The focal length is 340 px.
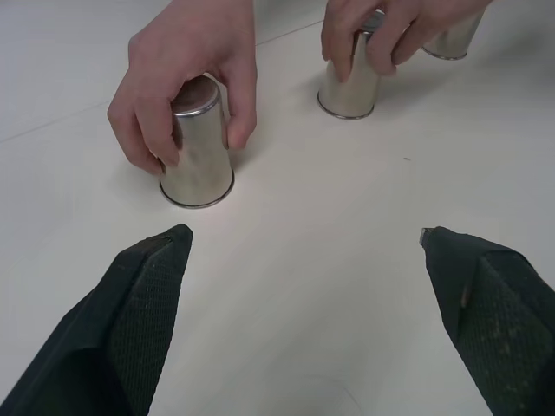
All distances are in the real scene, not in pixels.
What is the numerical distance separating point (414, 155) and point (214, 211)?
0.177 m

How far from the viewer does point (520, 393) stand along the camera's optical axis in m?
0.062

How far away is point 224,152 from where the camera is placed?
0.242 meters

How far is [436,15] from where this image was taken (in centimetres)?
23.3

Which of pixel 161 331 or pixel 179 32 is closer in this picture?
pixel 161 331

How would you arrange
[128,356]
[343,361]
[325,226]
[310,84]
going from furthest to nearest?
[310,84] → [325,226] → [343,361] → [128,356]

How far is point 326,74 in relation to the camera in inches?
11.91

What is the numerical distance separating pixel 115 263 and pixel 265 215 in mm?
179

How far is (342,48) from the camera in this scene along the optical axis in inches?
10.47

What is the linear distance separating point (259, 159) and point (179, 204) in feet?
0.249

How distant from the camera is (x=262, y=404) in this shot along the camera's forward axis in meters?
0.179

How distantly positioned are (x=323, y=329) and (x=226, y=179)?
0.127 meters

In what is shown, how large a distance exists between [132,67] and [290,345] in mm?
189

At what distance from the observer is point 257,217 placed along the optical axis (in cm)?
25.0

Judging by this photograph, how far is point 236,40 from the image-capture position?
0.718 ft

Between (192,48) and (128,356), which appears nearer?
(128,356)

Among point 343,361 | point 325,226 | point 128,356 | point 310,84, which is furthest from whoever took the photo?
point 310,84

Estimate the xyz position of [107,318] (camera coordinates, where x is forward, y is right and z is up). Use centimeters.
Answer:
(6.1, -3.0, -2.0)

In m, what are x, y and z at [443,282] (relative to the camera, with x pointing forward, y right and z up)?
(0.088, 0.043, -0.019)

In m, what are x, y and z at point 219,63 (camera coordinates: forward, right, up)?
(0.222, -0.038, 0.095)

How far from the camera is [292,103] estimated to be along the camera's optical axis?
1.073 ft

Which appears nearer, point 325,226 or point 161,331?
point 161,331

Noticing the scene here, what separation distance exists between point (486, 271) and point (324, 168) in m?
0.216
